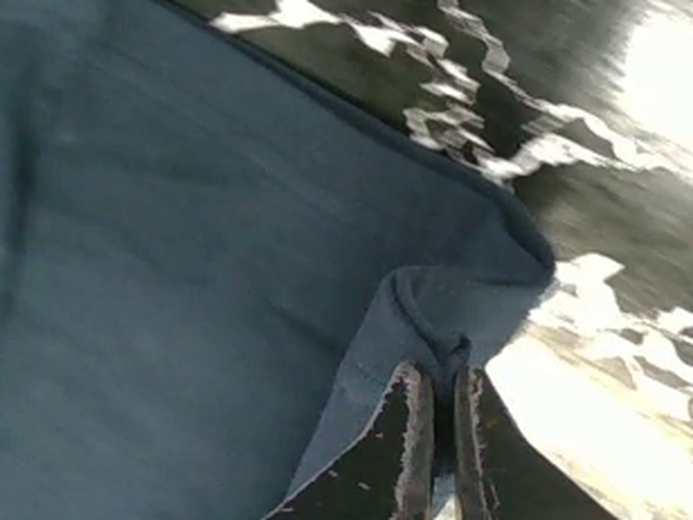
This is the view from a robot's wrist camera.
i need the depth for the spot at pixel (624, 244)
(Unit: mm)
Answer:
Looks like 221 millimeters.
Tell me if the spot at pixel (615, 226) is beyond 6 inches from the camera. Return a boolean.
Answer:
true
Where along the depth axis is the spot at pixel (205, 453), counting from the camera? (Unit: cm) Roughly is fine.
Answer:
Its depth is about 27 centimeters.
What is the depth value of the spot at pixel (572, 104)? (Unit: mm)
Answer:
About 213 millimeters from the camera.
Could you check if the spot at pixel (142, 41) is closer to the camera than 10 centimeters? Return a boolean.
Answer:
false
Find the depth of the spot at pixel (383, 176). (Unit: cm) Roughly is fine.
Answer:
It's about 23 centimeters away.
